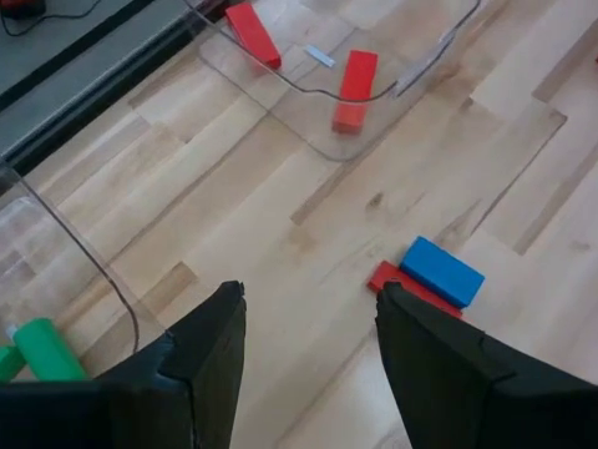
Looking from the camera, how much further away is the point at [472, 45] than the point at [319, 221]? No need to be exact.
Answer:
approximately 3 inches
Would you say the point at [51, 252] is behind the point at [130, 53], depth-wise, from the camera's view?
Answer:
no
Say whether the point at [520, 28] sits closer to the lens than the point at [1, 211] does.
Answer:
no
